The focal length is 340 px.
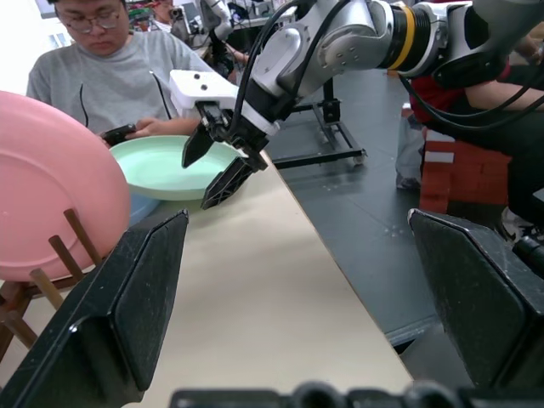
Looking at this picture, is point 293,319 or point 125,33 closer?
point 293,319

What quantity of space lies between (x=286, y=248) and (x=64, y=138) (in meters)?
0.225

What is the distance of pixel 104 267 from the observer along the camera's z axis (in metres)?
0.068

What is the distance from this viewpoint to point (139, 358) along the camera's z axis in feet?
0.221

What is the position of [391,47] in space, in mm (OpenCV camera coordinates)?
(112, -148, 309)

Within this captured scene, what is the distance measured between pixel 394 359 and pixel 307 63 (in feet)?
0.833

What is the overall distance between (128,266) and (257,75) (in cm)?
29.9

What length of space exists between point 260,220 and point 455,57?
0.843 ft

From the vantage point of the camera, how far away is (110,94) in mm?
944

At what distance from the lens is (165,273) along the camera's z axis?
82 millimetres

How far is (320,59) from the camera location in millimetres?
307

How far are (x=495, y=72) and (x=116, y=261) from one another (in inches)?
14.73

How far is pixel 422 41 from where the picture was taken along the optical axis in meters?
0.312

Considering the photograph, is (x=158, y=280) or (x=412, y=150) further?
(x=412, y=150)

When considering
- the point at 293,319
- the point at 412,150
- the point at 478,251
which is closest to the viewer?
the point at 478,251

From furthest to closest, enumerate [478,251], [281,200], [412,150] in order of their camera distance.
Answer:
[412,150], [281,200], [478,251]

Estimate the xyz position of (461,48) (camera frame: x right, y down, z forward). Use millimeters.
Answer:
(176, -147, 307)

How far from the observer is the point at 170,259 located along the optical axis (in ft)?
0.284

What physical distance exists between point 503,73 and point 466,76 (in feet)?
0.118

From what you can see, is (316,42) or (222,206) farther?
(222,206)

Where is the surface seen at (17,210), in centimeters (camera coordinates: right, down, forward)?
(-22.5, 0.4, 29.4)

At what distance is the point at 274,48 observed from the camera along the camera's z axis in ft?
1.047

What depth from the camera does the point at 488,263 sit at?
2.69 inches
